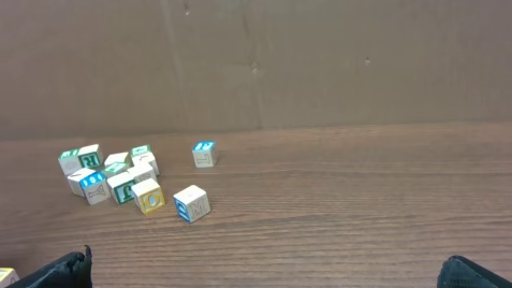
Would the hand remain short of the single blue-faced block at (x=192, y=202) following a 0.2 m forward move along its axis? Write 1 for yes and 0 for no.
1
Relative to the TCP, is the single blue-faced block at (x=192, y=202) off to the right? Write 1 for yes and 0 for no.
0
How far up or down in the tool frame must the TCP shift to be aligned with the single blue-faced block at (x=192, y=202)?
0.162 m down
